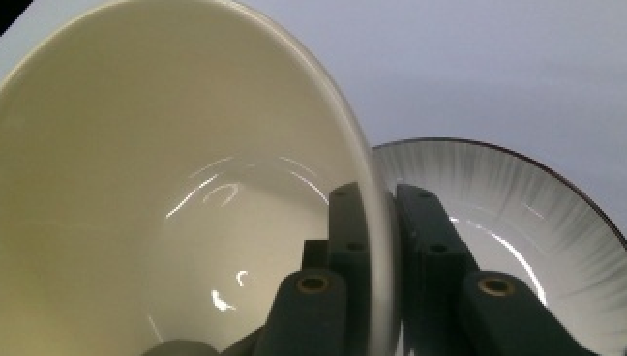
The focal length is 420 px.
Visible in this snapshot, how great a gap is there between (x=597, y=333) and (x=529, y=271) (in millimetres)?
37

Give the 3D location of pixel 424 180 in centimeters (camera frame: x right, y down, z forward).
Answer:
(5.9, 0.2, 21.8)

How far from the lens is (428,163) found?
0.702 ft

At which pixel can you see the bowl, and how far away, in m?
(126, 213), 0.165 m

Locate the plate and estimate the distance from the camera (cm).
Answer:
(542, 223), 18.5 cm

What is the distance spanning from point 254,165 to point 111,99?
50 millimetres

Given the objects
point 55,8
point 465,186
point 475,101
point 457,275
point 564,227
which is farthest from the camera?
point 55,8

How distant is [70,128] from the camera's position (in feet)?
0.476

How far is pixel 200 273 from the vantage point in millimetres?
146

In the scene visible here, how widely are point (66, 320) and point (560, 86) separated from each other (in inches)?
10.35

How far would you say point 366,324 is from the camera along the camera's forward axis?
0.240ft

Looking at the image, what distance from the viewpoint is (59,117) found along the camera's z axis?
141 mm

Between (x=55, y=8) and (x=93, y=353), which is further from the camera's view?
(x=55, y=8)

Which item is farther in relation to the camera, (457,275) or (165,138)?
(165,138)

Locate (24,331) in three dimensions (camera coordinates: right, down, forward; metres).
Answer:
(-0.100, 0.053, 0.149)

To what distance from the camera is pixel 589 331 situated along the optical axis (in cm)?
16.3

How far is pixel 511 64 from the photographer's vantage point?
251mm

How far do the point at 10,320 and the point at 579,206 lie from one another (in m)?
0.221

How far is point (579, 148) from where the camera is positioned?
21.0 cm
